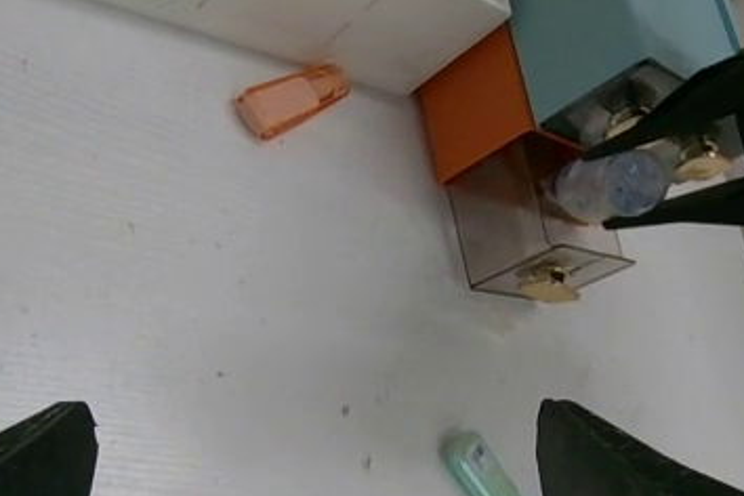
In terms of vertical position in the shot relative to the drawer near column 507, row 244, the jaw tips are further down.
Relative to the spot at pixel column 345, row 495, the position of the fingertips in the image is higher.
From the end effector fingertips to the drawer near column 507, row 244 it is 34 cm.
